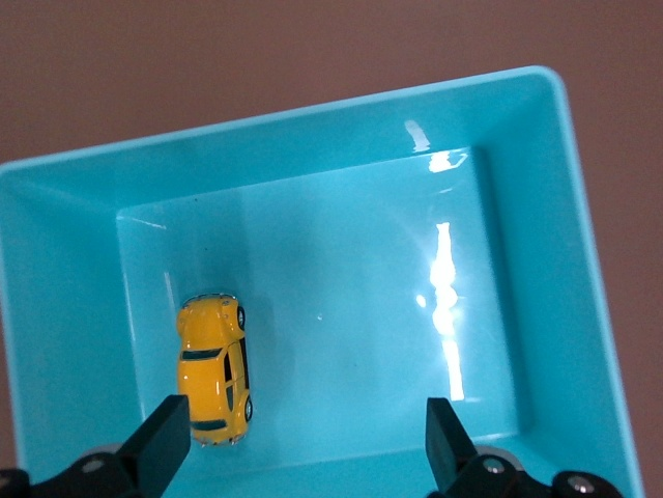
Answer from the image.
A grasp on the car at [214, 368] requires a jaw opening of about five centimetres.
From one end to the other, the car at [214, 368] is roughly eleven centimetres.
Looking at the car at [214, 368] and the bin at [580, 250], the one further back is the car.
